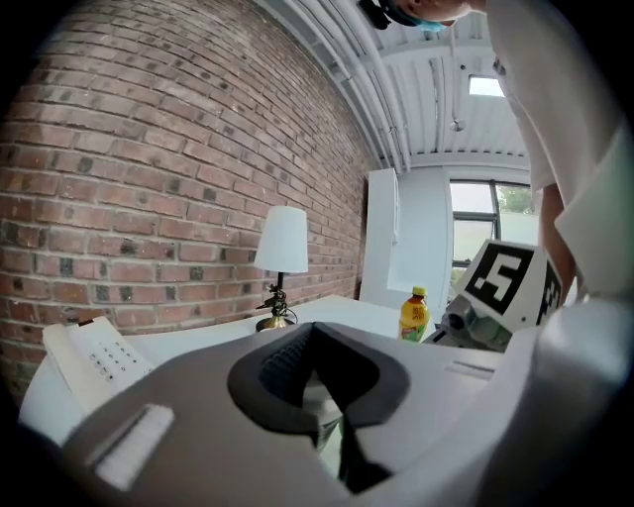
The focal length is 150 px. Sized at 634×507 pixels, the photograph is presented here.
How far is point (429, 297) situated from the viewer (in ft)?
6.674

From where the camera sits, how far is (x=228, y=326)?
41.6 centimetres

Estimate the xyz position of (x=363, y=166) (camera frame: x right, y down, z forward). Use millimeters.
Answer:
(542, -953, 1504)

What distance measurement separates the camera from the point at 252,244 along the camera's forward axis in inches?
20.51

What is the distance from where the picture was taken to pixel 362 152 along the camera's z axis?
1483 millimetres

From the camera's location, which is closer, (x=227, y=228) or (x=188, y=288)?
(x=188, y=288)

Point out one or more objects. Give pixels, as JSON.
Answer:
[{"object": "cup", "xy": [321, 408]}]

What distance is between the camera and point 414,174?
229.9 centimetres

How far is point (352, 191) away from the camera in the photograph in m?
1.262

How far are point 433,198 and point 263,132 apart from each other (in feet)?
9.234

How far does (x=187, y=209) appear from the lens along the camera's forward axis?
13.10 inches

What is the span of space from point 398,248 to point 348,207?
1.697 m

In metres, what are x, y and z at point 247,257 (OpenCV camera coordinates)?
(-0.241, 0.023, 0.507)

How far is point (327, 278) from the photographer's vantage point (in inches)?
39.33

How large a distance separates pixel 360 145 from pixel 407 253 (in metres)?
1.852

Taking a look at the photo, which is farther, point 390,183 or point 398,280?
point 398,280

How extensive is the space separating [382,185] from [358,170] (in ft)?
0.970

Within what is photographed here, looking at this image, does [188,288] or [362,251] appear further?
[362,251]
